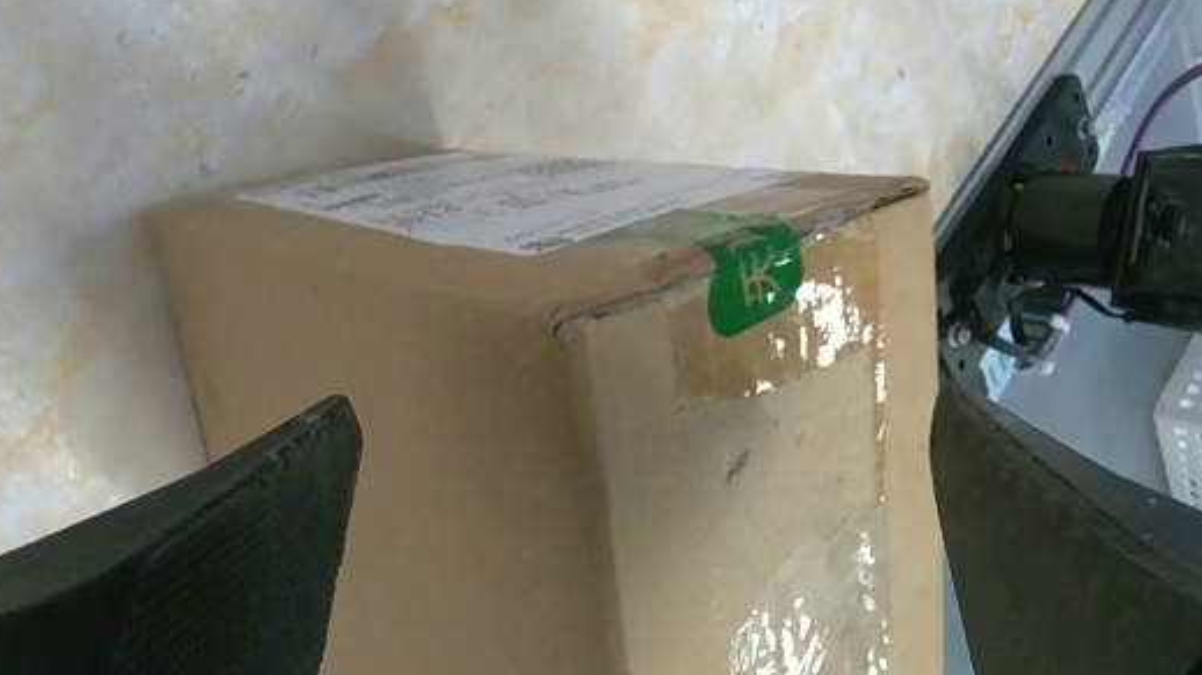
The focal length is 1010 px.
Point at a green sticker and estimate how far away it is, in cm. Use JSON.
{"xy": [759, 251], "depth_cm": 15.9}
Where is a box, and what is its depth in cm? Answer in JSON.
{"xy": [623, 337], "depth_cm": 13.9}
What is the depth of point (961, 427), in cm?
13.4
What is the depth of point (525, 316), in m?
0.140
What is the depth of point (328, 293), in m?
0.190
